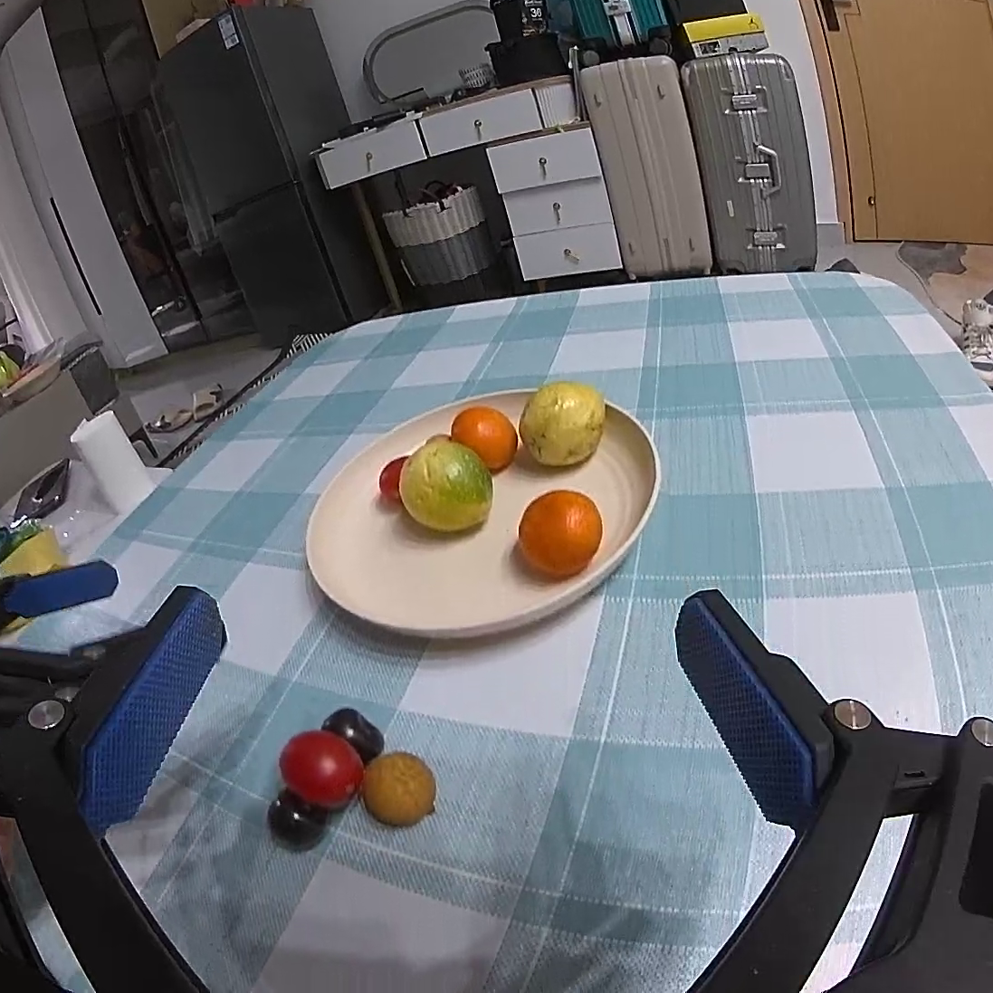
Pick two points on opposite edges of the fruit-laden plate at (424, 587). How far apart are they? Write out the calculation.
True span ≈ 20.6 cm
Edges: (309, 574), (659, 458)
Apparent span = √((659 − 309)² + (574 − 458)²) = 369 px
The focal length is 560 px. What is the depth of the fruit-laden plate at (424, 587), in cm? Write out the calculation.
Distance from the camera = focal length × true span ÷ apparent span = 560 × 20.6 ÷ 369 = 31.3 cm
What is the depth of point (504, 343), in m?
0.562
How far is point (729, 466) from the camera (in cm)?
31.0
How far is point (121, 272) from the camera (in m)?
2.801
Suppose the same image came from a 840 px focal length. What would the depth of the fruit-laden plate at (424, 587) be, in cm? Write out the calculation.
Distance from the camera = focal length × true span ÷ apparent span = 840 × 20.6 ÷ 369 = 46.9 cm
